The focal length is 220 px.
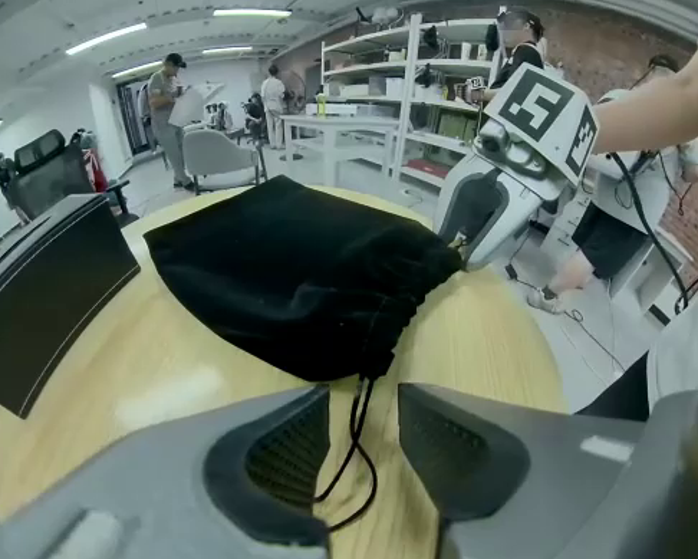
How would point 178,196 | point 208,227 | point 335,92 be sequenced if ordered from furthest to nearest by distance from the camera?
point 335,92, point 178,196, point 208,227

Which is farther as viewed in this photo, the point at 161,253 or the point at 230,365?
the point at 161,253

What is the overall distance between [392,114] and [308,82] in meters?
2.472

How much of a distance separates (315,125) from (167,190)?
8.883ft

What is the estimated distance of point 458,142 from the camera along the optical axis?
188.7 cm

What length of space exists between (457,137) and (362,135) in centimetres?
137.7

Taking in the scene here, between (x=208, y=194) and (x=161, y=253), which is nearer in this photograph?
(x=161, y=253)

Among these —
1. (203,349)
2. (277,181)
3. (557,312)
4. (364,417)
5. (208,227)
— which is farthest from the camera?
(557,312)

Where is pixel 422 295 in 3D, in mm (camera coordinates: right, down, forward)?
(63, 14, 179)

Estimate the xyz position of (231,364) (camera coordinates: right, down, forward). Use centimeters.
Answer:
(-8.0, 5.8, 13.4)

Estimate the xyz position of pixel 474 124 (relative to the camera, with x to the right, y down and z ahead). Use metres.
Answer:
(1.262, -1.589, 1.730)

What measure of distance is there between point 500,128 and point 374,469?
26.7cm

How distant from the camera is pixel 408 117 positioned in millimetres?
2165

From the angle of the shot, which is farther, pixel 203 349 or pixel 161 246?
pixel 161 246

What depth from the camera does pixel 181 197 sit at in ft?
7.291

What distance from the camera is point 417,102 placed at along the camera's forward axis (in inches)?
78.46

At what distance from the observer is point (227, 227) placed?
24.9 centimetres

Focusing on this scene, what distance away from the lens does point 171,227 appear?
0.245 meters

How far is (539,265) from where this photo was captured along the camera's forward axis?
1.493 meters

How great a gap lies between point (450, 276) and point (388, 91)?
3084mm

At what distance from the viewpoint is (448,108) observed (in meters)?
1.891

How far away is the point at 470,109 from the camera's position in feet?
5.150

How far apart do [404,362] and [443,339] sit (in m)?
0.037
